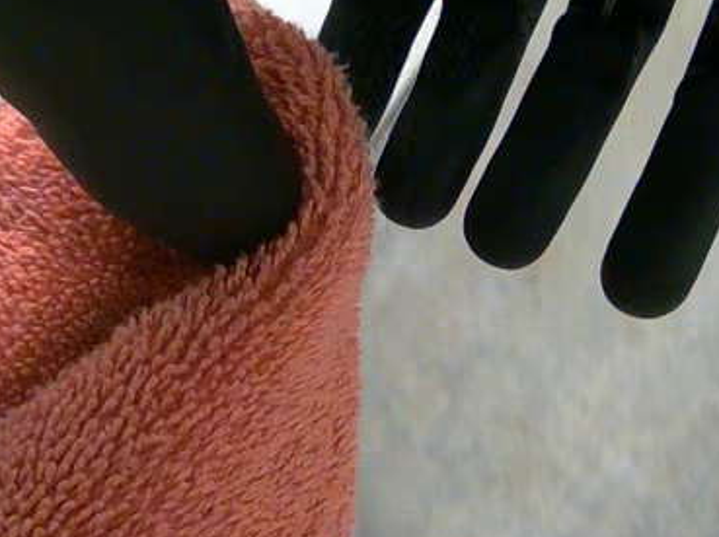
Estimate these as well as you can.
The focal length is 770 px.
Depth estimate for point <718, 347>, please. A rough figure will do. 67 centimeters.
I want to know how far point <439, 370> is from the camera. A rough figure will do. 83 centimeters.
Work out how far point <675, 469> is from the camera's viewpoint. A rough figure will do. 66 centimeters.
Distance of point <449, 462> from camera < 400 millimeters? No.
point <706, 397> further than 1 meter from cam No.
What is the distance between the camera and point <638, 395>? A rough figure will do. 70 centimeters.
